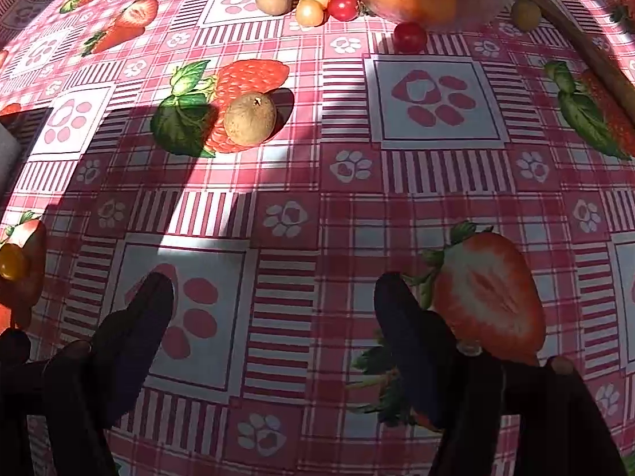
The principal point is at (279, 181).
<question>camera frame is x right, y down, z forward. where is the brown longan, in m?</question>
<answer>[-0.010, -0.033, 0.163]</answer>
